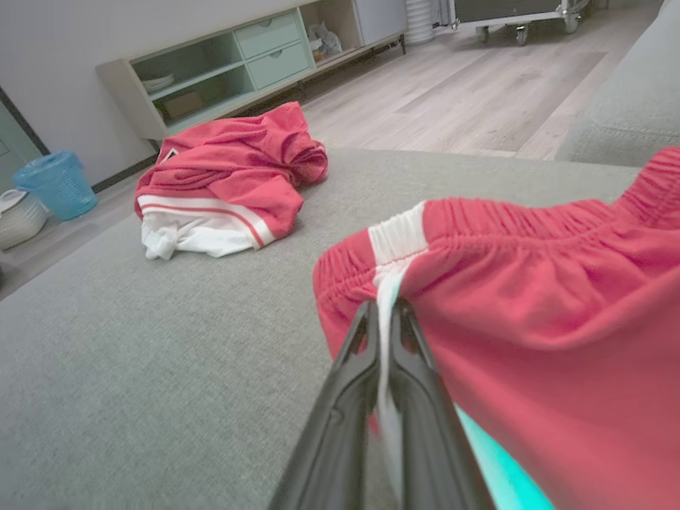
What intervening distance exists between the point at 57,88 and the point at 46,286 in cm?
186.6

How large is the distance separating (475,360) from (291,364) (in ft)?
0.332

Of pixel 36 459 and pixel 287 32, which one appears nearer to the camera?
pixel 36 459

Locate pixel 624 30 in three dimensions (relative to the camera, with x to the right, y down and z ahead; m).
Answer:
(1.604, -1.282, 1.844)

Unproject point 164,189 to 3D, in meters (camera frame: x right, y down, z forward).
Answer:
(-0.150, -0.056, 0.326)

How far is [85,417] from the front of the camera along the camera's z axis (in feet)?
0.683

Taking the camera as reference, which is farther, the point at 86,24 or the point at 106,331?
the point at 86,24

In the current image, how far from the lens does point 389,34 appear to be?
250.8 cm

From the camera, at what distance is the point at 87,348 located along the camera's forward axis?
0.852ft

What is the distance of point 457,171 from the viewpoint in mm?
306

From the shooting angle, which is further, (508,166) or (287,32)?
(287,32)

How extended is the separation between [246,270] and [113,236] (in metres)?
0.245

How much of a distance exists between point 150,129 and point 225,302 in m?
1.947

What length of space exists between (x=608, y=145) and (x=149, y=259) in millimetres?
526

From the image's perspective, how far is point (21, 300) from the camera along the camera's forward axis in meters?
0.373

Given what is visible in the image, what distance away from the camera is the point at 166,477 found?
160 mm

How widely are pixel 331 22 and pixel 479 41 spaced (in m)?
1.027

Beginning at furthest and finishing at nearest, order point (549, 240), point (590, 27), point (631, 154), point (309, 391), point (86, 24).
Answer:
point (590, 27)
point (86, 24)
point (631, 154)
point (309, 391)
point (549, 240)

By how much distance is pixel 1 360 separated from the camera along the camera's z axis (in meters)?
0.294

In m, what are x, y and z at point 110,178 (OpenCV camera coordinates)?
(-1.188, -0.396, 1.983)

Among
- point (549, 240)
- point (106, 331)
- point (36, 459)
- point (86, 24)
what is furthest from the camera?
point (86, 24)

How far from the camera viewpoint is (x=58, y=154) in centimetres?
170.4

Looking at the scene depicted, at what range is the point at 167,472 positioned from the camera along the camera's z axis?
0.530 ft
